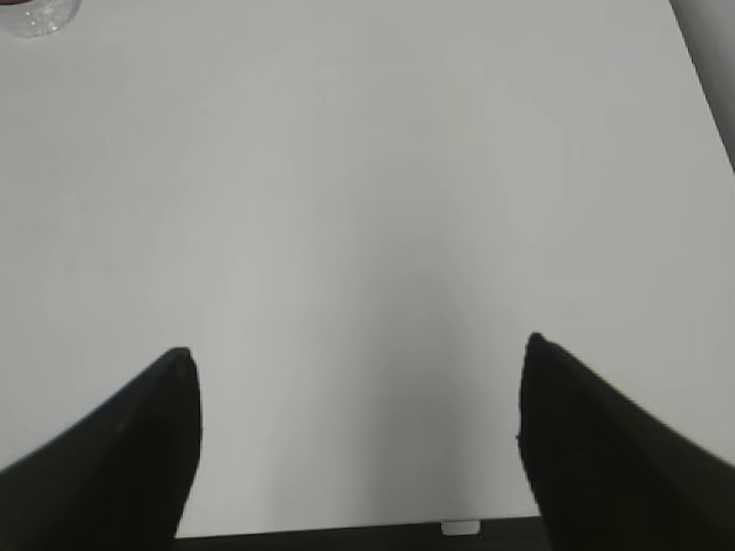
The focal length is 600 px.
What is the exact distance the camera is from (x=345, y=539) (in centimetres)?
33.4

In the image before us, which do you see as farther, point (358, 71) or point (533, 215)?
point (358, 71)

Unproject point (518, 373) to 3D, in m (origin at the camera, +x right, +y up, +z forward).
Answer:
(0.091, -0.059, 0.368)

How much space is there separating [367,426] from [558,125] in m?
0.258

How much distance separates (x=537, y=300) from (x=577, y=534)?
0.300 metres

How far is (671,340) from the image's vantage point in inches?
14.89

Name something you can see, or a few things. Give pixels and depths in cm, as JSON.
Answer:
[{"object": "bottle", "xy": [27, 9], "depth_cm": 46.9}]

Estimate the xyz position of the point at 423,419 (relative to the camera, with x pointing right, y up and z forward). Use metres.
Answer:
(0.032, -0.084, 0.357)

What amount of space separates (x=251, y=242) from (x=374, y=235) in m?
0.082

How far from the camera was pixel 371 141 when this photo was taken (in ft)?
1.428

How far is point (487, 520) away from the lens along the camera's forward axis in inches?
13.33

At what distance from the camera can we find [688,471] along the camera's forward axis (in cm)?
7.6

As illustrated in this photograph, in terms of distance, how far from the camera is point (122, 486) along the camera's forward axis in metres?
0.086

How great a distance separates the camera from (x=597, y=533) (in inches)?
3.57

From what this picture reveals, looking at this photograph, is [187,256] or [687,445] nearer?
[687,445]

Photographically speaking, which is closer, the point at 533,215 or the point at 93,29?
the point at 533,215

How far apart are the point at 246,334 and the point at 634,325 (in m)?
0.242

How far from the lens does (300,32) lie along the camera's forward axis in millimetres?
476
